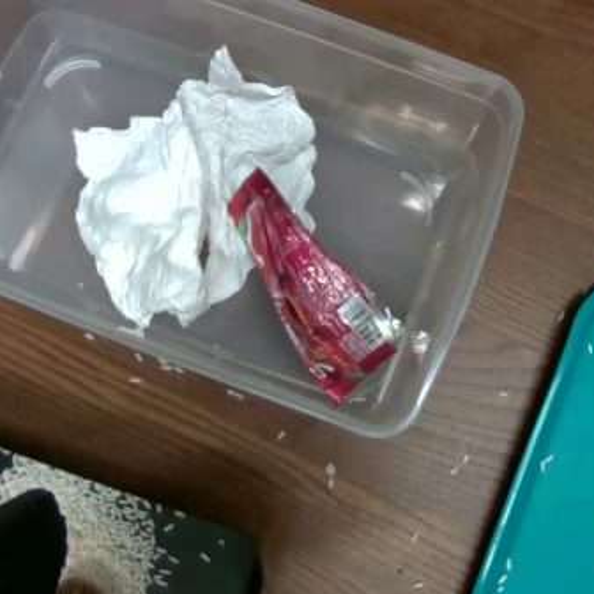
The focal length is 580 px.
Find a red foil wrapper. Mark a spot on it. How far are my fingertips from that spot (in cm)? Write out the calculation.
Where the fingertips would meet: at (334, 523), depth ≈ 9.5 cm
Red foil wrapper: at (343, 333), depth ≈ 34.3 cm
Forward = object depth − fingertip depth = 34.3 − 9.5 = 24.8 cm
Right of the fingertips ≈ 0.3 cm
Down from the fingertips ≈ -2.6 cm
Distance = √(forward² + right² + down²) = √(24.8² + 0.3² + (-2.6)²) = 24.9 cm
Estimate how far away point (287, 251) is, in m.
0.33
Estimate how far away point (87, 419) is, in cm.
35.5
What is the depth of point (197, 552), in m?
0.34
